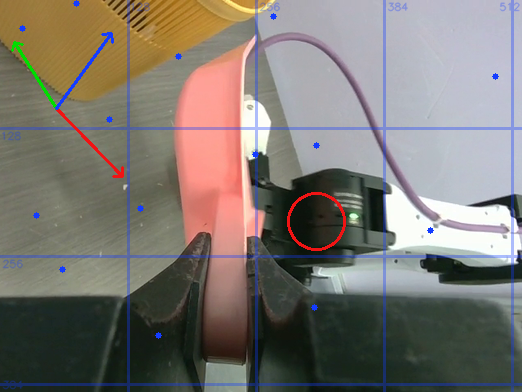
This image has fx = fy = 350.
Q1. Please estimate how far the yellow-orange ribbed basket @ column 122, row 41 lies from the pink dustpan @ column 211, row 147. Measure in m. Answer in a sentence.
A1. The 3D distance between the yellow-orange ribbed basket @ column 122, row 41 and the pink dustpan @ column 211, row 147 comes to 0.270 m.

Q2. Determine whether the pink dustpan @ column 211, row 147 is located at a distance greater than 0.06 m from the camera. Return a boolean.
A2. true

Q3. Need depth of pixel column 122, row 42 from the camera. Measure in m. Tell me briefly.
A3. Pixel column 122, row 42 is at a depth of 0.351 m.

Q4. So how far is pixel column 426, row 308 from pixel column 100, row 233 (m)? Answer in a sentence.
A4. The distance of pixel column 426, row 308 from pixel column 100, row 233 is about 0.499 m.

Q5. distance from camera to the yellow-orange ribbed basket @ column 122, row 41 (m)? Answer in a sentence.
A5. The yellow-orange ribbed basket @ column 122, row 41 has a depth from the camera of 0.349 m.

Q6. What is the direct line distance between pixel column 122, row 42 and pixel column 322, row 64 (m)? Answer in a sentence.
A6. Measured in 3D, the distance from pixel column 122, row 42 to pixel column 322, row 64 is 0.593 m.

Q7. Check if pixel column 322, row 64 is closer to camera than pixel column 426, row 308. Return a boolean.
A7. false

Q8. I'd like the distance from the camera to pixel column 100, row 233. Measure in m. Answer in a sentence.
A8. Pixel column 100, row 233 has a depth from the camera of 0.471 m.

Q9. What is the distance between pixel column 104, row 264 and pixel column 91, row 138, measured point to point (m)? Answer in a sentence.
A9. Measured point to point, pixel column 104, row 264 and pixel column 91, row 138 are 0.180 m apart.

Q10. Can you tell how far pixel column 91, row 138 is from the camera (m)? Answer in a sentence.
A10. The distance between the lens and pixel column 91, row 138 is 0.484 m.

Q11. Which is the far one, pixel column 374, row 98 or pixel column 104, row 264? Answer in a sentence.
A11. Of the two, pixel column 374, row 98 and pixel column 104, row 264, the farther is pixel column 374, row 98.

